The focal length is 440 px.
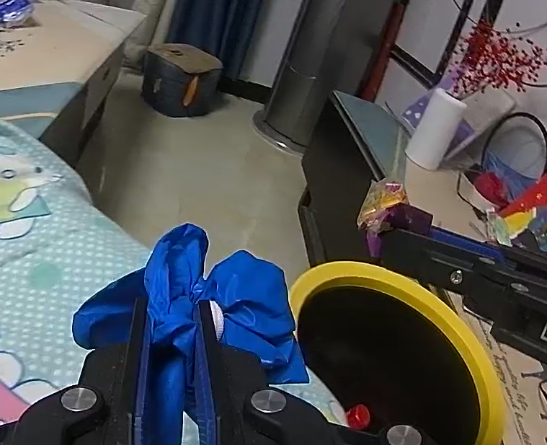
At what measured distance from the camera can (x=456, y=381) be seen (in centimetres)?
46.0

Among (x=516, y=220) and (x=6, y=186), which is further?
(x=516, y=220)

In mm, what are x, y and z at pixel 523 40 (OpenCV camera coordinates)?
(633, -414, 885)

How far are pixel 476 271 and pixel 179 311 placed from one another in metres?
0.11

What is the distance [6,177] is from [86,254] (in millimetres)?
94

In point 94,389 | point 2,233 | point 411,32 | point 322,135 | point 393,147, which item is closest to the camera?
point 94,389

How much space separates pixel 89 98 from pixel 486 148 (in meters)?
1.10

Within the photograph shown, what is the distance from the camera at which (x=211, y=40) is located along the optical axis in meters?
1.88

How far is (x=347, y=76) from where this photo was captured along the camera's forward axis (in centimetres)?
183.9

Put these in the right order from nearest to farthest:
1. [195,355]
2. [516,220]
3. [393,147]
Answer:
1. [195,355]
2. [516,220]
3. [393,147]

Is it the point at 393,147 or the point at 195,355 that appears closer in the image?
the point at 195,355

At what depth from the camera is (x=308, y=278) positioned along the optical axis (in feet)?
1.44

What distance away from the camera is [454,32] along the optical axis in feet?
4.60

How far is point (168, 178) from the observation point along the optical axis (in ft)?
4.65

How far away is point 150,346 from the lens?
10.0 centimetres

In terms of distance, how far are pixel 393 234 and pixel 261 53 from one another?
2.08 metres

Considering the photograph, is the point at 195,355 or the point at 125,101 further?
the point at 125,101

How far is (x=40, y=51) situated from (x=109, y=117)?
2.339 feet

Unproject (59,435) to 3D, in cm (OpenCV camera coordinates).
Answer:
(-3.2, 3.4, 5.8)

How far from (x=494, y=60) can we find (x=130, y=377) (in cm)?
111.0

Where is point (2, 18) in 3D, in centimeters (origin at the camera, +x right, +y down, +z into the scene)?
(-70.4, -55.8, 93.5)

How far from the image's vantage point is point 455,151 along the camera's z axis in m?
1.14

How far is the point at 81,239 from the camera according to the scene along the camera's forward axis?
27.5 cm
